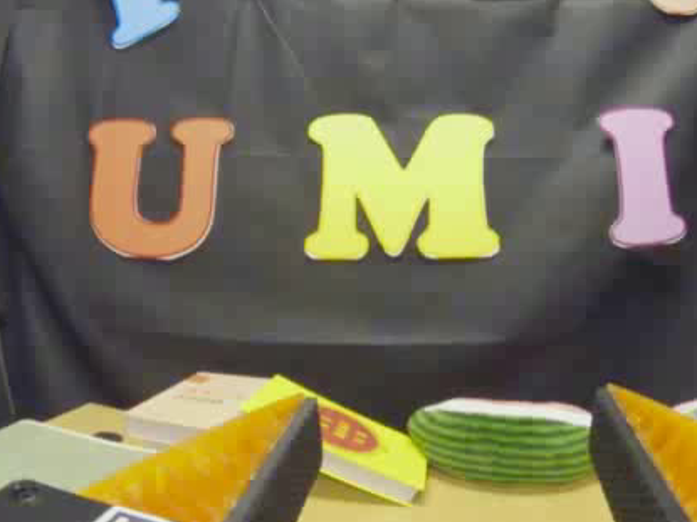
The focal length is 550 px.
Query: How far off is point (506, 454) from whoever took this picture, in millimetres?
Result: around 659 mm
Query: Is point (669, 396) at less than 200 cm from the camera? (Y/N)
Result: Y
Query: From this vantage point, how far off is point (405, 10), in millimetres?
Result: around 984 mm
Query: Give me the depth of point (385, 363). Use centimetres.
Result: around 97.4 cm
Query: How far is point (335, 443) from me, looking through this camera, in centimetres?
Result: around 67.0 cm
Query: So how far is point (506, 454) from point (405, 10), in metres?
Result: around 0.924 m
